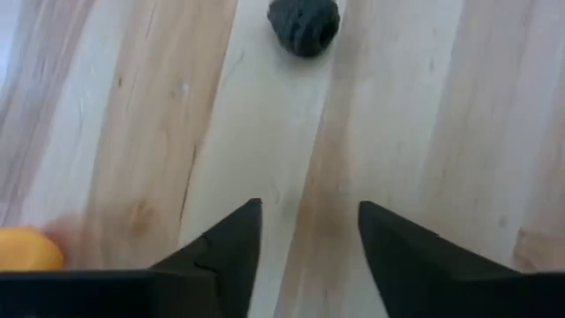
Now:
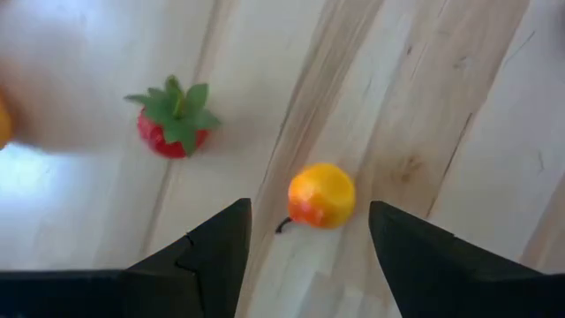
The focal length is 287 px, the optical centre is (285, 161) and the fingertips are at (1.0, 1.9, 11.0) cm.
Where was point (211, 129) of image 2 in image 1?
out of view
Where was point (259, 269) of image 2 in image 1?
out of view
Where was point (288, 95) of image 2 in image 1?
out of view
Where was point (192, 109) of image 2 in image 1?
out of view
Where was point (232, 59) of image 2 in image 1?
out of view
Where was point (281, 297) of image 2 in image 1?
out of view
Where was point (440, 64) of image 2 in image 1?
[155, 93]
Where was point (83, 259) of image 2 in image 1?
out of view
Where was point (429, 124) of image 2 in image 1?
[154, 163]
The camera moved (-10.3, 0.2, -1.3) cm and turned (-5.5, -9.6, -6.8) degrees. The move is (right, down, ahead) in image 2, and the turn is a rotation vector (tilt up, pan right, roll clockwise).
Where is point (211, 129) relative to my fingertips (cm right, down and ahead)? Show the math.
Same point in image 1: out of view, so can't triangulate
Depth by eye ~ 15.6 cm
Right of the camera = (x - centre x) * depth / focal length = (211 - 285) * 15.6 / 287 = -4.0 cm
Down from the camera = (y - centre y) * depth / focal length = (129 - 161) * 15.6 / 287 = -1.7 cm
From the fingertips = (right, down, depth) - fingertips = (-4.0, -1.7, 15.6) - (1.0, 1.9, 11.0) = (-5.0, -3.6, 4.6) cm
Would closing now pinch that exact spot? no
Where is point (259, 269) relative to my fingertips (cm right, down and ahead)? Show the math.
Same point in image 1: out of view, so can't triangulate
Depth by eye ~ 16.2 cm
Right of the camera = (x - centre x) * depth / focal length = (259 - 285) * 16.2 / 287 = -1.5 cm
Down from the camera = (y - centre y) * depth / focal length = (269 - 161) * 16.2 / 287 = 6.1 cm
From the fingertips = (right, down, depth) - fingertips = (-1.5, 6.1, 16.2) - (1.0, 1.9, 11.0) = (-2.5, 4.2, 5.2) cm
Would closing now pinch that exact spot? no
